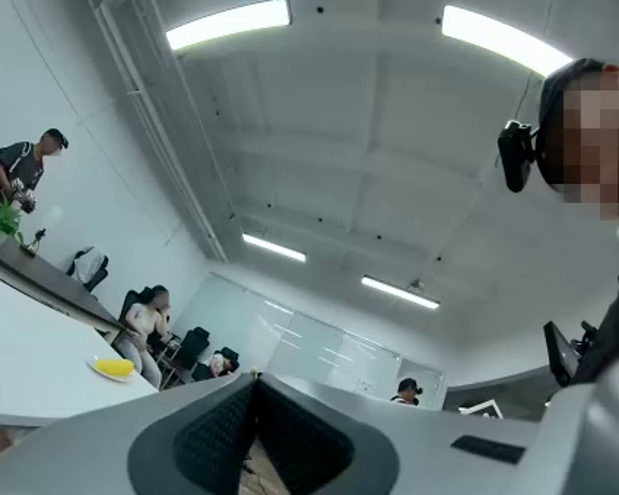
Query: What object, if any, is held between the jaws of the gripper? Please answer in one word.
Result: Nothing
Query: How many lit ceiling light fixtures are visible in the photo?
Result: There are four lit ceiling light fixtures visible.
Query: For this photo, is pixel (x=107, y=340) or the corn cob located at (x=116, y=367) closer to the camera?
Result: corn cob located at (x=116, y=367)
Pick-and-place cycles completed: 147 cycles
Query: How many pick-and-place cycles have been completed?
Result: A total of 147 cycles have been completed.
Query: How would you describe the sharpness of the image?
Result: The image is somewhat soft, with limited fine detail.
